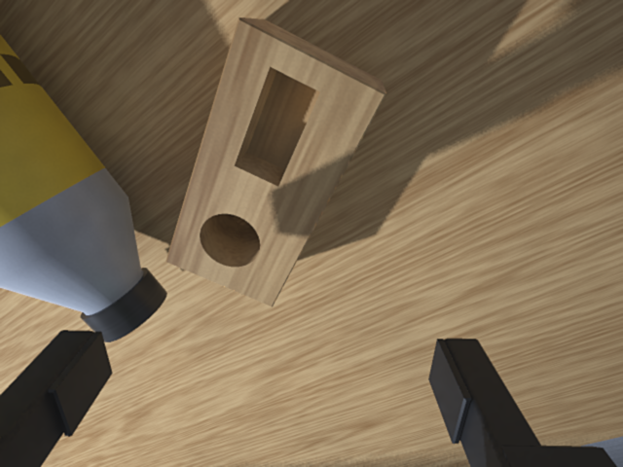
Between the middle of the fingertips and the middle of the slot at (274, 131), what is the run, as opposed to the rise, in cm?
5.6
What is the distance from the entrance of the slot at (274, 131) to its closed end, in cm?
1.5
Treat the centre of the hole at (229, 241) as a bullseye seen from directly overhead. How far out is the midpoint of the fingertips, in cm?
2.7
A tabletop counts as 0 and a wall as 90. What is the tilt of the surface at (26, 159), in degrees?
64
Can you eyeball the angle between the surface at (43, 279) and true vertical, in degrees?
60
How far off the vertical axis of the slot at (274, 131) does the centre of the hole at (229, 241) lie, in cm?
4.2
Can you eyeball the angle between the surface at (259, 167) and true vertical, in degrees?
0
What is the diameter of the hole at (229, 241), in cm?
2.2
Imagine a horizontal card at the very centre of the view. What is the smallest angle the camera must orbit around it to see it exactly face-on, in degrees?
30
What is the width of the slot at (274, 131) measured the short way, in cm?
1.5
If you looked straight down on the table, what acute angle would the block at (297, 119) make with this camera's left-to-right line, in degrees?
66
